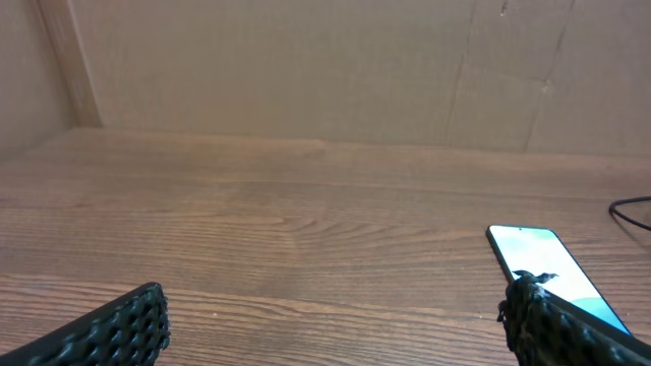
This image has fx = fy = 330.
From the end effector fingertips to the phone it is 33.8 centimeters.
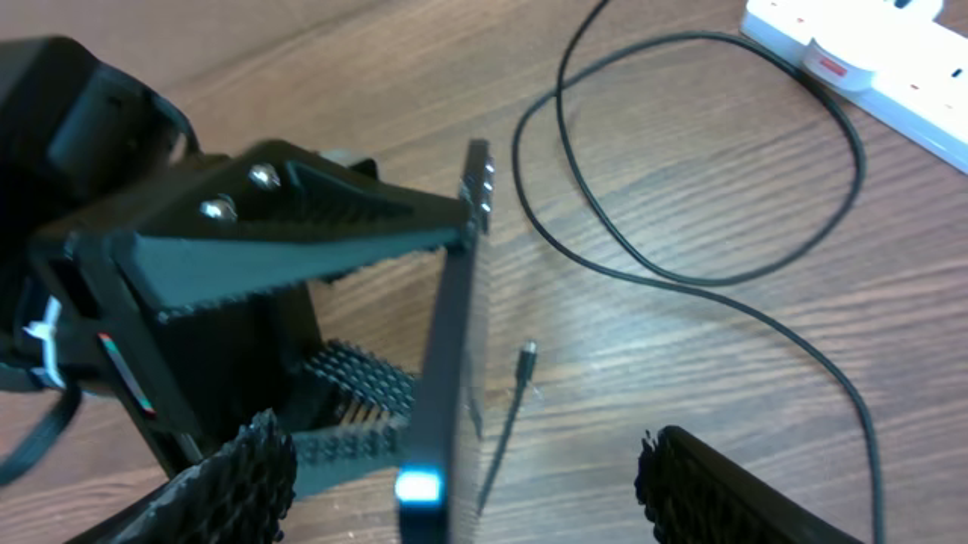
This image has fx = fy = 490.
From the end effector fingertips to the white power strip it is 38.4 centimeters.
